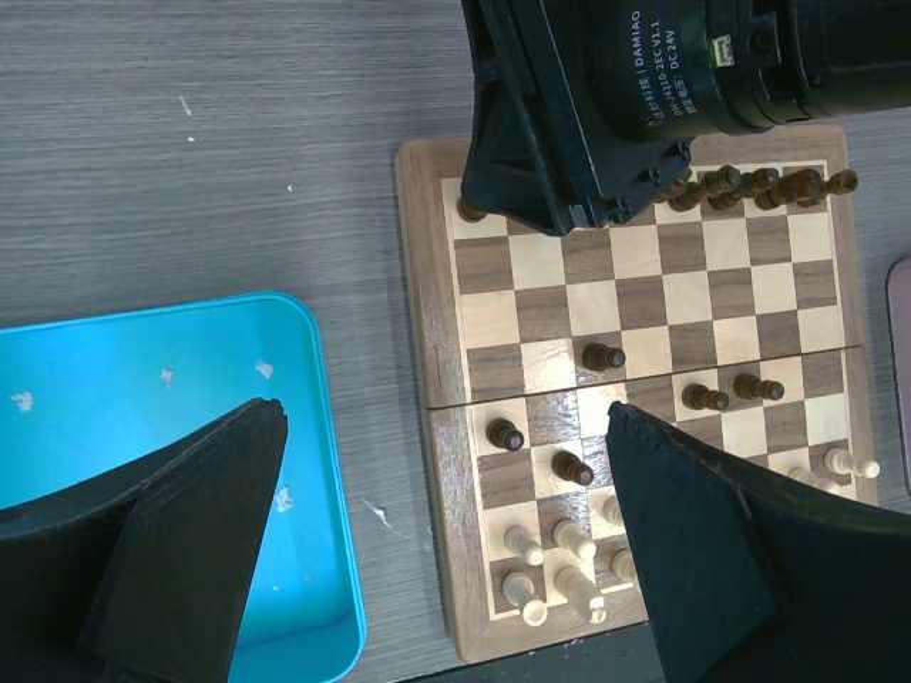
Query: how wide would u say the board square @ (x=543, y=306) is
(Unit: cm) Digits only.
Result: 2.9
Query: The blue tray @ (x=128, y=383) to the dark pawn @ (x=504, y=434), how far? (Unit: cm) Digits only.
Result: 19.5
